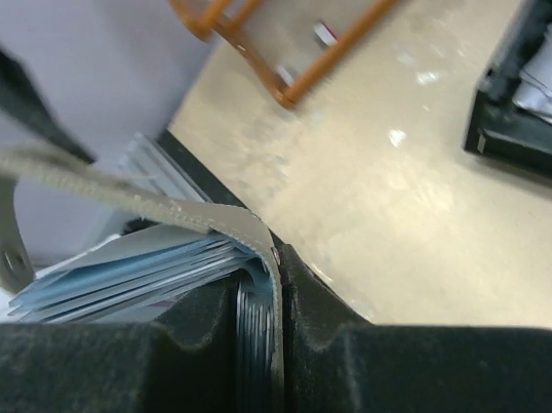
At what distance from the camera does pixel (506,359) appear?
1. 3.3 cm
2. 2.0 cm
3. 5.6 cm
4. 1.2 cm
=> 1
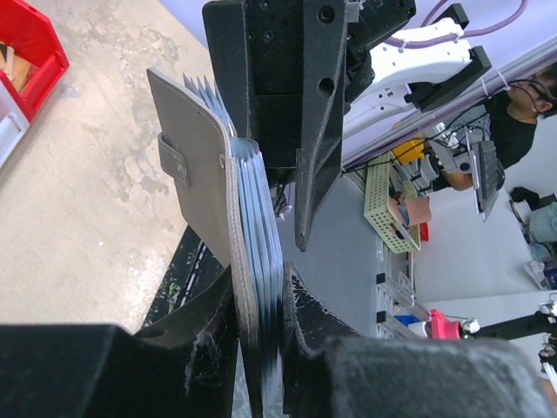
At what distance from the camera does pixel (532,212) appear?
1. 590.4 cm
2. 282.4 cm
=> 2
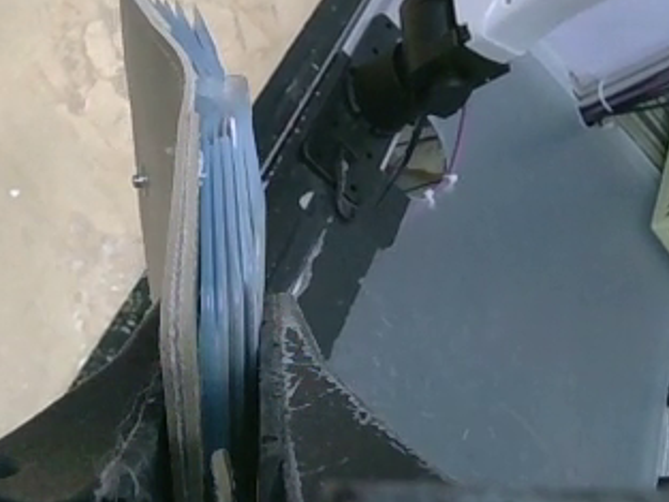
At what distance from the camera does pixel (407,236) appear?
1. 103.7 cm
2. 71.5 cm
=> 2
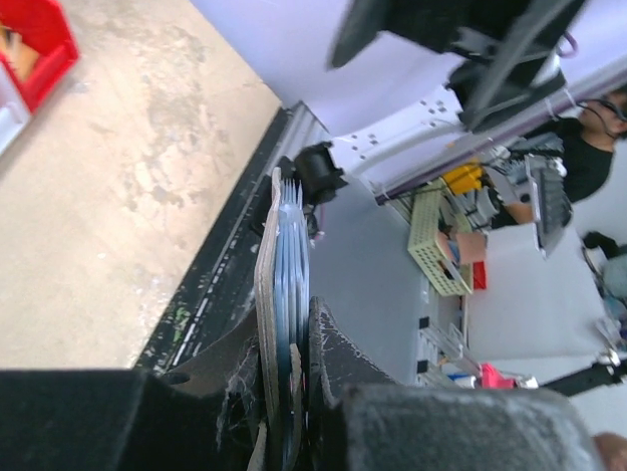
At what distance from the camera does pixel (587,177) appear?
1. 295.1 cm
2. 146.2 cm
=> 2
